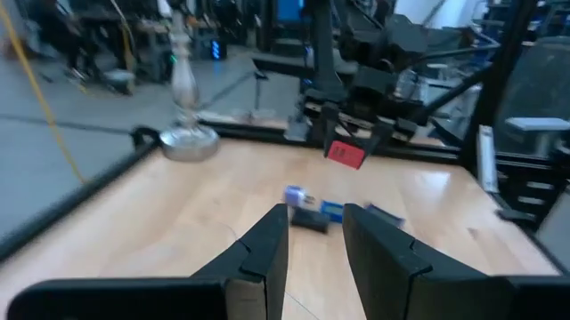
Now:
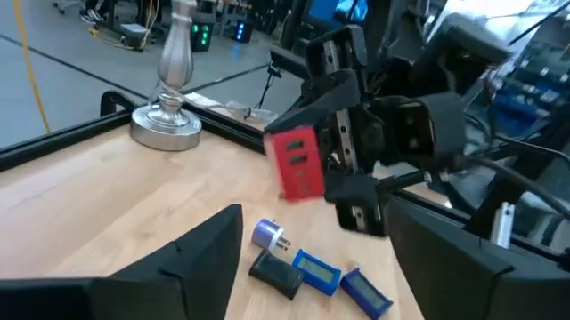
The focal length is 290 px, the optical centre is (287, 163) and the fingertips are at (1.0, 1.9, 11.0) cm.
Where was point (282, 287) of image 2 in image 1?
[317, 227]
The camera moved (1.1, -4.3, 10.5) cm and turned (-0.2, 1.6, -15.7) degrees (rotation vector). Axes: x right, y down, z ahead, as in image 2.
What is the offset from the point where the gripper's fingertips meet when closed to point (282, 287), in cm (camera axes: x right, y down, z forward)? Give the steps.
Match in image 1: (317, 227)
Lens distortion: small
Without the rotation = (317, 227) rotated by (0.2, -1.6, 15.7) degrees = (291, 230)
Parallax in y = 230 - 287 = -57 px
Pixels from centre = 230 - 163 = 67 px
Depth = (focal length * move down - pixels from centre * move ahead) / parallax = (290 * (-4.3) - 67 * 10.5) / (-57) = (-1247 - 703.5) / (-57) = -1950.5 / (-57) = 34.2 cm
Right of the camera ~ -0.6 cm
Down from the camera ~ 14.8 cm
From the fingertips = (right, down, depth) - fingertips = (-0.6, 14.8, 34.2) - (1.0, 1.9, 11.0) = (-1.6, 12.9, 23.2) cm
Between the fingers? no
